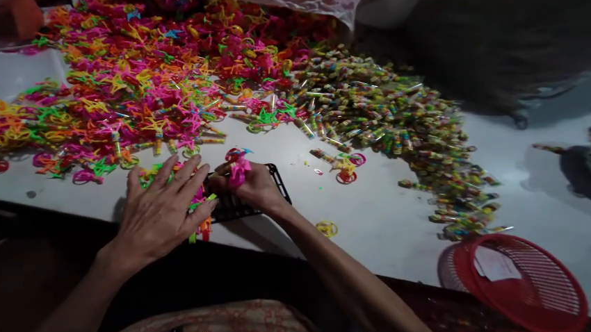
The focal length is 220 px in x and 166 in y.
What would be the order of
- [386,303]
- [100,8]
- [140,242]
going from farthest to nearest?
[100,8]
[386,303]
[140,242]

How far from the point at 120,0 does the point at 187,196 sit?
27.23 inches

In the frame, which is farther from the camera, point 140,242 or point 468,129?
point 468,129

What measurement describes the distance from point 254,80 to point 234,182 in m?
0.333

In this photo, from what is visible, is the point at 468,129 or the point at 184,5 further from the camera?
the point at 468,129

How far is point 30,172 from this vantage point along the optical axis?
0.273 m

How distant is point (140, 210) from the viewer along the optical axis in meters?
0.215

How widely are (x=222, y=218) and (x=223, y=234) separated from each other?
0.030 metres

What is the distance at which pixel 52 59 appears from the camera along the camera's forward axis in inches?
13.11

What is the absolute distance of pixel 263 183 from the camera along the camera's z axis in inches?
11.56

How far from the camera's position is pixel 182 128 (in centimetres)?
35.9

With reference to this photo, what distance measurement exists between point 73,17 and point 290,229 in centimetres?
81.5

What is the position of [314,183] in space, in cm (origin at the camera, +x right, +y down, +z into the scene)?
(2.8, 4.0, 42.9)

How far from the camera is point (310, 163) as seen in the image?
0.439 meters

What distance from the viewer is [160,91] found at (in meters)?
0.337

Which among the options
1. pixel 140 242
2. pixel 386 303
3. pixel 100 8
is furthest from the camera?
pixel 100 8

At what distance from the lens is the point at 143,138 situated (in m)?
0.344

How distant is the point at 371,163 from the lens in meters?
0.481

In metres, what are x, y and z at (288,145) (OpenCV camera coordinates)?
(-0.015, -0.054, 0.445)

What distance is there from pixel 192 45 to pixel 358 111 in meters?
0.400

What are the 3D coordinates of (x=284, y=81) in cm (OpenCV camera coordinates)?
(-2.1, -24.1, 46.7)

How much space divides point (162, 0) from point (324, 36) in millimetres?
408
